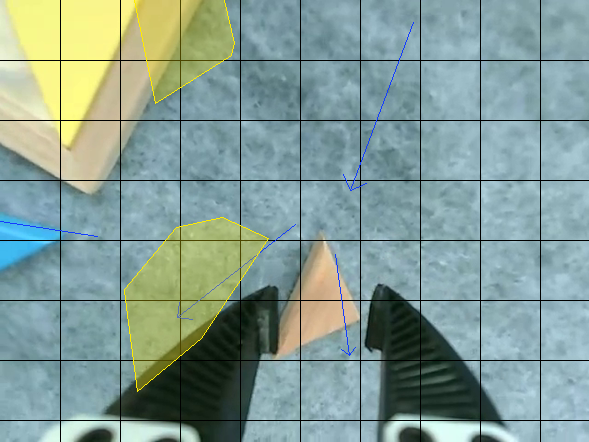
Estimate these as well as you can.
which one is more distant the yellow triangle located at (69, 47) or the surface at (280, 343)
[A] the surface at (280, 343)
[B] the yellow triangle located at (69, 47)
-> A
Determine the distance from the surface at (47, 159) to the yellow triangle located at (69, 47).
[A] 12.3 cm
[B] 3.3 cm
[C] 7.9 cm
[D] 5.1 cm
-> B
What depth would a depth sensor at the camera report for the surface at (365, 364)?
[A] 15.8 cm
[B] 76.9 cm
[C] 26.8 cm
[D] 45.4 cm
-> A
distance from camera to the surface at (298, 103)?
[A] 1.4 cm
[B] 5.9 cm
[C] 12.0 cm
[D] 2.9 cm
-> C
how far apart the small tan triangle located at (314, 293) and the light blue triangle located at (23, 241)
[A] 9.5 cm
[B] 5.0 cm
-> A
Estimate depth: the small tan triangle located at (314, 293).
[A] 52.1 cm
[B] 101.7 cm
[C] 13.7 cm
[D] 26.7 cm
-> C
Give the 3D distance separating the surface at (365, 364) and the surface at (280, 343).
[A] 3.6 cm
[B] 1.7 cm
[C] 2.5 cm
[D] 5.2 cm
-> A
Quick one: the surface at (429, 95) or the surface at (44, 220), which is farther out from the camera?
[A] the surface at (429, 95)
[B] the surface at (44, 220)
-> B
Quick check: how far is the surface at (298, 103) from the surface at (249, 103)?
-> 1.4 cm
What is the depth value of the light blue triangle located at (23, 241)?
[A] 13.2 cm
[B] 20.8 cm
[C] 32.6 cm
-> A
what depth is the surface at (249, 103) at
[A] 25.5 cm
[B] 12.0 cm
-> B
